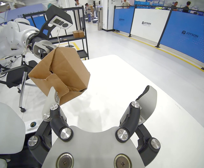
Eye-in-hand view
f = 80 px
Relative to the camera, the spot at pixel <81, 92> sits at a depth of 161 mm.
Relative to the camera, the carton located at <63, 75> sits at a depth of 146 mm.
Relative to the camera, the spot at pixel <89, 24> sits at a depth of 4805 mm.
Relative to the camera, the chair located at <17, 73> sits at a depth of 961 mm.
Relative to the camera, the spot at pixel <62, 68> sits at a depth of 140 mm.
